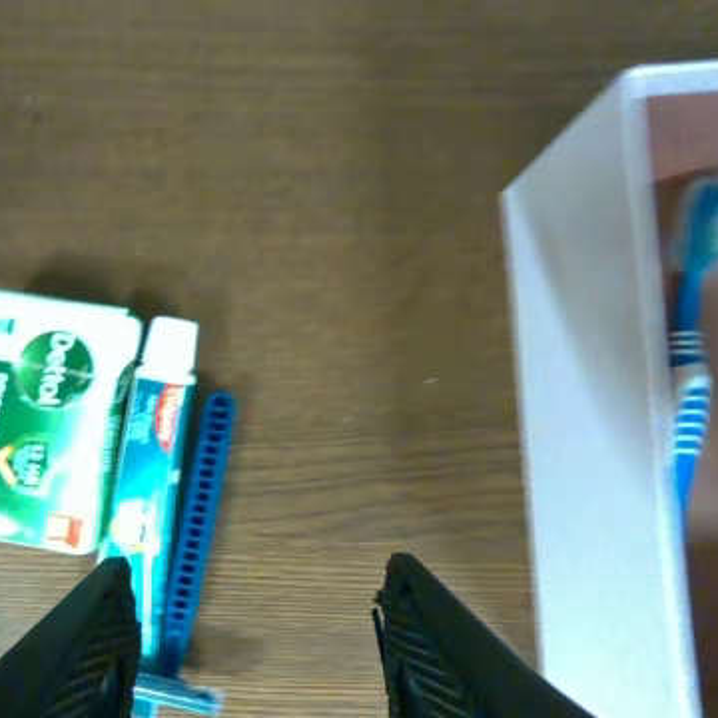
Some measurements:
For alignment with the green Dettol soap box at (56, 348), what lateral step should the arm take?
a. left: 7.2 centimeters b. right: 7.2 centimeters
a
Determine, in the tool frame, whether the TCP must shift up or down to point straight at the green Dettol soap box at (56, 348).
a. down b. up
a
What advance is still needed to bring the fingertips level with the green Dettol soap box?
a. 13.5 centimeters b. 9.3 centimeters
a
